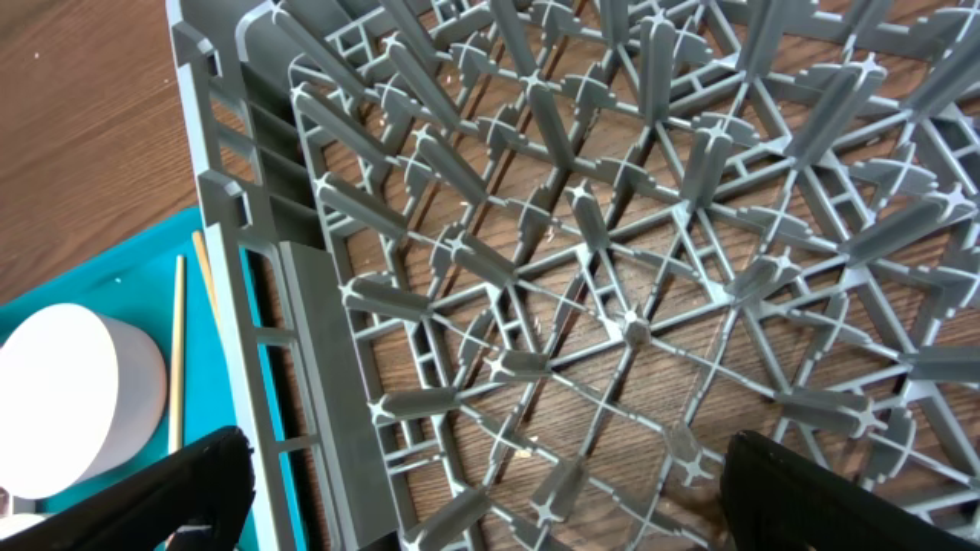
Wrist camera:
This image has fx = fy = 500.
Which image half, right or left, should the arm drop a lid in so it is on the other side from the part of the grey dish rack at pixel [291, 66]? Return JSON. -> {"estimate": "right"}
Which half of the photo could you skip when looking for the thin wooden chopstick at pixel [178, 368], right or left? Return JSON. -> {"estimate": "right"}
If this photo were flipped top-to-bottom, on which side of centre would the grey dish rack at pixel [291, 66] be: right or left? Return JSON. -> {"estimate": "left"}
Turning the camera which way, left or right, would succeed in moving the thin wooden chopstick at pixel [178, 368] toward the centre of the frame? Return JSON. -> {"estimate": "left"}
